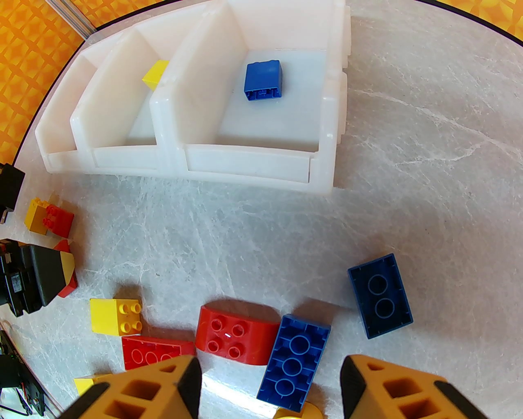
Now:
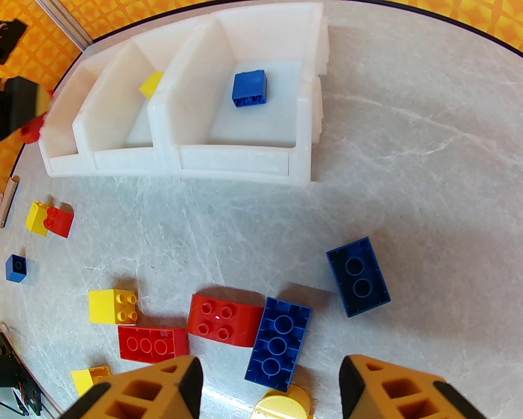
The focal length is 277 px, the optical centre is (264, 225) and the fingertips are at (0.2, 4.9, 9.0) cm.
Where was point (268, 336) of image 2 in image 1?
[283, 355]
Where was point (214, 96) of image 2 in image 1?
[224, 89]
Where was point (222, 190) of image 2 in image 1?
[233, 193]
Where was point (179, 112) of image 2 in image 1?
[185, 107]
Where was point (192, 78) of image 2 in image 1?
[200, 69]
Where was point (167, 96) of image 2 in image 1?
[172, 89]
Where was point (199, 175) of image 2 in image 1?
[208, 177]
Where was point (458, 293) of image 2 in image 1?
[478, 311]
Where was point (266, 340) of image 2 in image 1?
[281, 360]
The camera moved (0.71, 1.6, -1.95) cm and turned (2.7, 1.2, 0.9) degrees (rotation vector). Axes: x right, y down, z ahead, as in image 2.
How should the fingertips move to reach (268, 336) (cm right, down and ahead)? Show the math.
In image 1: (283, 355)
Lens distortion: too large to triangulate
Depth ~ 18.2 cm
Right of the camera ~ 0.3 cm
Down from the camera ~ 7.8 cm
From the fingertips = (right, down, depth) - fingertips = (0.3, 7.8, 18.2) - (0.2, 4.9, 9.0) = (0.1, 2.9, 9.2) cm
Is that point where the fingertips would close? no
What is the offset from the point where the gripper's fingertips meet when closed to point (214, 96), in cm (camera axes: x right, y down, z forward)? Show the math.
In image 1: (224, 89)
Lens distortion: small
With the camera's turn undone = (224, 89) rotated by (-2.7, -1.2, -0.9) degrees = (217, 105)
Parallax in y = 105 - 96 = 9 px, too small to triangulate
Depth ~ 25.6 cm
Right of the camera ~ -5.1 cm
Down from the camera ~ -13.2 cm
From the fingertips = (right, down, depth) - fingertips = (-5.1, -13.2, 25.6) - (0.2, 4.9, 9.0) = (-5.3, -18.1, 16.6) cm
Is that point where the fingertips would close? no
